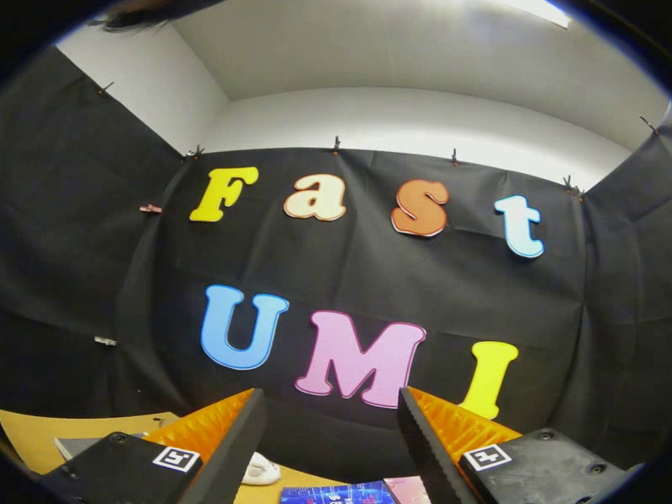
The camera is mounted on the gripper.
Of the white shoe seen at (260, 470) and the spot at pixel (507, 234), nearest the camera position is the white shoe seen at (260, 470).
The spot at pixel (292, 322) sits 88.2 cm from the camera.
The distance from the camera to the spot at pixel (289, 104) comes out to 188.9 cm.
